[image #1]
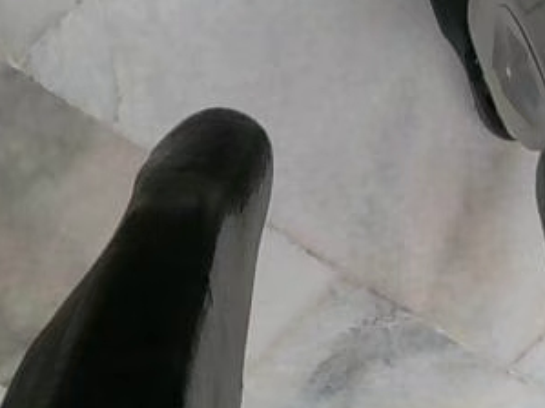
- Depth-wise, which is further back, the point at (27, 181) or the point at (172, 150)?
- the point at (27, 181)
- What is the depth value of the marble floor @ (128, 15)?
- about 58.1 centimetres
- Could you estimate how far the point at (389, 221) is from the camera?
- about 61.5 centimetres
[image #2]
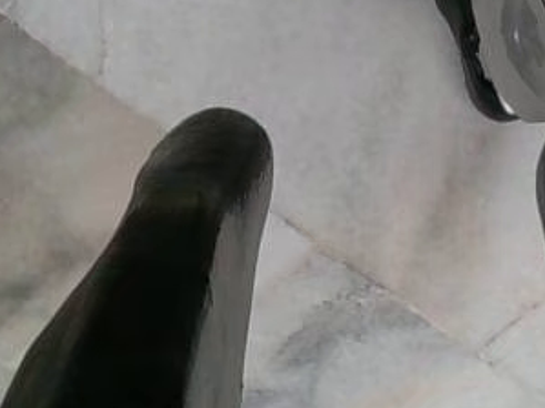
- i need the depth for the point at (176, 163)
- about 8.7 centimetres
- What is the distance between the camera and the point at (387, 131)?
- about 58.7 centimetres
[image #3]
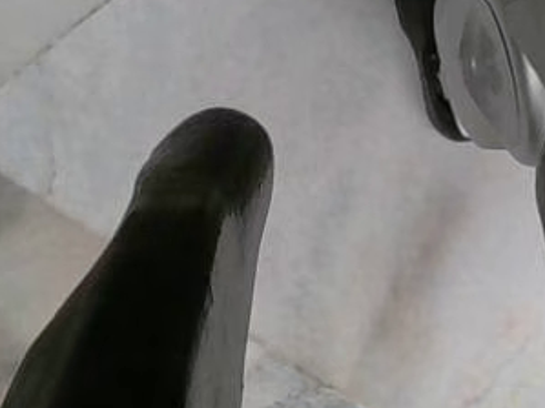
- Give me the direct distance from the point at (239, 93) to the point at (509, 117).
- about 32.1 centimetres
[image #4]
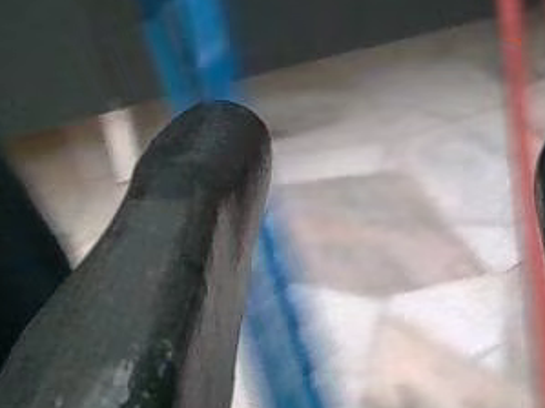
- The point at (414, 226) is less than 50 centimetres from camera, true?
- no
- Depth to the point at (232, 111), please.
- about 9.9 centimetres
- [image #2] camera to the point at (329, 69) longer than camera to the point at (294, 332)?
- no
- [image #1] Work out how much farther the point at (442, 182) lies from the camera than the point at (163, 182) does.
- about 51.3 centimetres
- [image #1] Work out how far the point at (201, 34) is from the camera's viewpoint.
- about 57.9 centimetres
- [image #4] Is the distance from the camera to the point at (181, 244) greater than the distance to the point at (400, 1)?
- no
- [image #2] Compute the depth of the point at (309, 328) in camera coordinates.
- about 66.4 centimetres
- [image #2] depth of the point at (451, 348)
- about 65.2 centimetres
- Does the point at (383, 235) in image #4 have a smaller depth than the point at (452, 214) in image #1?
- no
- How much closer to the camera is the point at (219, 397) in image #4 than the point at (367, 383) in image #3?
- 58.0 centimetres
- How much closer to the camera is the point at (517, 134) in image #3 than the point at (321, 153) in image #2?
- 32.7 centimetres
